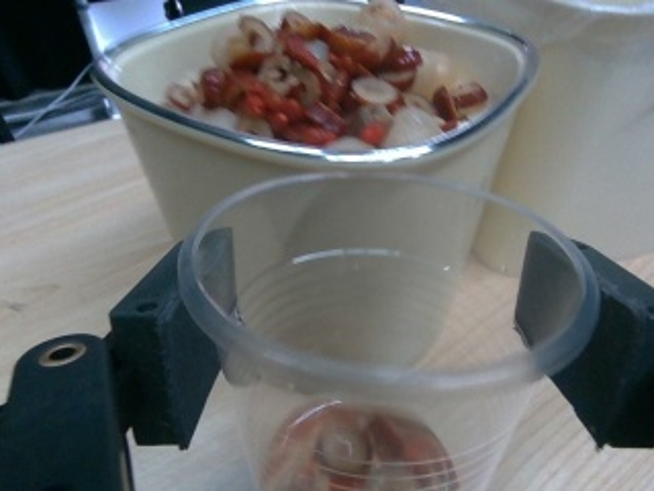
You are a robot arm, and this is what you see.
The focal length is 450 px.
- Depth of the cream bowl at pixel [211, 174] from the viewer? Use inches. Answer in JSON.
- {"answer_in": 5.5}
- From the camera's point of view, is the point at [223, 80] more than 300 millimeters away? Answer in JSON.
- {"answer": false}
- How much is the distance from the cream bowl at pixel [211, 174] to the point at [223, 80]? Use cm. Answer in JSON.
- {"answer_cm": 4.6}
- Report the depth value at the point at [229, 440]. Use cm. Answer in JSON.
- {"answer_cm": 18.9}
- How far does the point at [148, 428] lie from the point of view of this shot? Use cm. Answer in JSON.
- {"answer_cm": 7.5}
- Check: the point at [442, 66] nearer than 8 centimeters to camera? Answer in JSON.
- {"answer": false}
